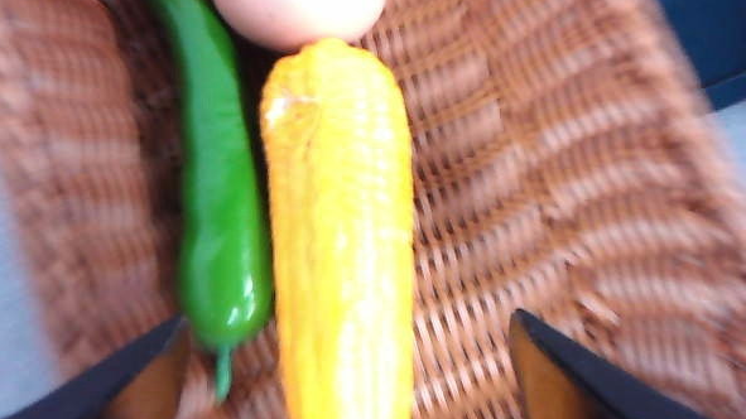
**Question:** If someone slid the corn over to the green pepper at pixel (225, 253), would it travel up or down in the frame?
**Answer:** down

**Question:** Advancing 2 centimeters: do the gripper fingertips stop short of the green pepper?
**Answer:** yes

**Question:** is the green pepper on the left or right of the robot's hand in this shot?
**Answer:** left

